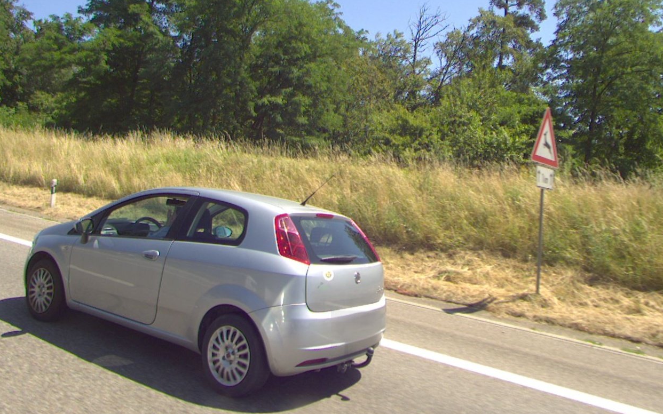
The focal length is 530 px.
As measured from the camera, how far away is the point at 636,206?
10959mm

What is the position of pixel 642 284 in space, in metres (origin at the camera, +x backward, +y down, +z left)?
(-9.56, 1.37, -5.77)

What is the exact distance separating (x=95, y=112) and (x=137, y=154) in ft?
62.4

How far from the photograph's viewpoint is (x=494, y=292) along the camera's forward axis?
9.68m

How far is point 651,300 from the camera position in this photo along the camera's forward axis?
8990mm

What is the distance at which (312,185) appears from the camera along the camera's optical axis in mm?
14941

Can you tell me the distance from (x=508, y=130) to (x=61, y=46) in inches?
1123

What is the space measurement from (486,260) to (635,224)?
2971mm

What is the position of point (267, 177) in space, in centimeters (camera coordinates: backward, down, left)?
(-1594, -84, 192)

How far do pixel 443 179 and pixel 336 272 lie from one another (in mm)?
10608

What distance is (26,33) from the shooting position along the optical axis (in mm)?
74960

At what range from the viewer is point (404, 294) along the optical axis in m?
3.27

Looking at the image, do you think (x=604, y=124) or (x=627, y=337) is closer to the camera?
(x=627, y=337)

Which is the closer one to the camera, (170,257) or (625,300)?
(170,257)

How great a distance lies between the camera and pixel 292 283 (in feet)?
11.9

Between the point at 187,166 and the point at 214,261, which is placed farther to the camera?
the point at 187,166

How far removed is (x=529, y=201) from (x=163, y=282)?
388 inches

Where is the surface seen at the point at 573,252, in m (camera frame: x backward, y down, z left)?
(-10.53, 0.89, -4.92)

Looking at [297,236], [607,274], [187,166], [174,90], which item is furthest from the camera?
[174,90]

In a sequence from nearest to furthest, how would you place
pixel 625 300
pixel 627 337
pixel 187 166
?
pixel 627 337 → pixel 625 300 → pixel 187 166

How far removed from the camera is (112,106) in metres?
41.4

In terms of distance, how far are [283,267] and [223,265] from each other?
57 centimetres

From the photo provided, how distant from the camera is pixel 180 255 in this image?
166 inches
